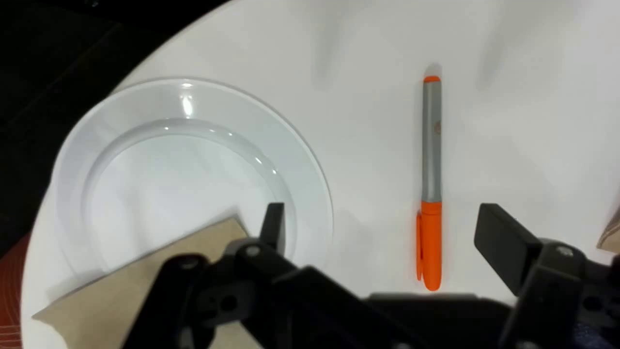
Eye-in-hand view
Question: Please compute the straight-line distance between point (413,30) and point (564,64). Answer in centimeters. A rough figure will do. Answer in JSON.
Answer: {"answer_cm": 8}

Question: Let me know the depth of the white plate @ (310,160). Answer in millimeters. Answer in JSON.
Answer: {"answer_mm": 211}

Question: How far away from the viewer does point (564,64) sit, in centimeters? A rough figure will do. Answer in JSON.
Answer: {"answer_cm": 19}

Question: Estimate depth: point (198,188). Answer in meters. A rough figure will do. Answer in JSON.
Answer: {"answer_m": 0.22}

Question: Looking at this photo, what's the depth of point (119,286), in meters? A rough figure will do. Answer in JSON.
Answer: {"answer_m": 0.24}

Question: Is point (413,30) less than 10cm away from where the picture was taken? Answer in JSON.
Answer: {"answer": false}

